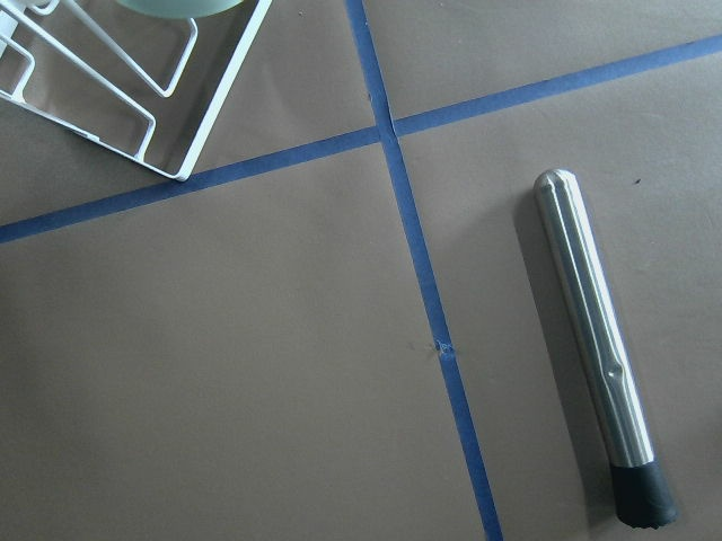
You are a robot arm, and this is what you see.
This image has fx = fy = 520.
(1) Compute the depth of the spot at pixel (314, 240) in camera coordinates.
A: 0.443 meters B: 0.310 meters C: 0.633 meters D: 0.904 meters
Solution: B
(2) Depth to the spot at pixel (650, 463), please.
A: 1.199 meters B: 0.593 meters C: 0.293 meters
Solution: C
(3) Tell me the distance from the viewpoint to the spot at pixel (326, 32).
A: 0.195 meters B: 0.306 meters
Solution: B
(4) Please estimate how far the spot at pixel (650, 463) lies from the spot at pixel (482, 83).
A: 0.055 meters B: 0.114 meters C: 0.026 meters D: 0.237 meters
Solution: D
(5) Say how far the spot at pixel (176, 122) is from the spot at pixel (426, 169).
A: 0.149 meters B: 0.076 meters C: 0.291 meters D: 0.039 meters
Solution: A
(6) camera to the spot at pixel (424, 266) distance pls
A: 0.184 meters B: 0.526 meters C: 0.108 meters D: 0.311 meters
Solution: D
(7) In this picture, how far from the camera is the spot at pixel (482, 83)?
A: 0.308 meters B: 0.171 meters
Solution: A
